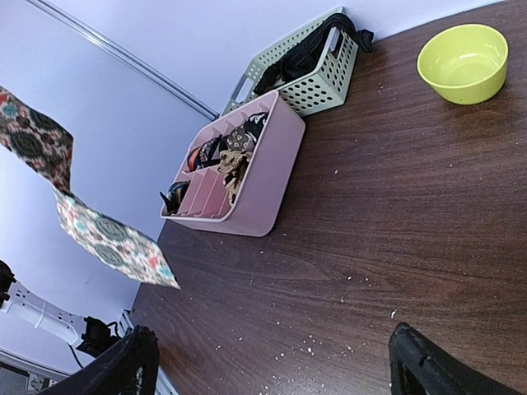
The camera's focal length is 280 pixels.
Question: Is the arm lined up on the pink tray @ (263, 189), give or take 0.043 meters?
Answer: Nope

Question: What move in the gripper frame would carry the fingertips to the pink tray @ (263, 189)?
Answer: Left by 0.008 meters, down by 0.063 meters and forward by 0.303 meters

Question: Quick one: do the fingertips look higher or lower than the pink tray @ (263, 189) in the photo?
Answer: Lower

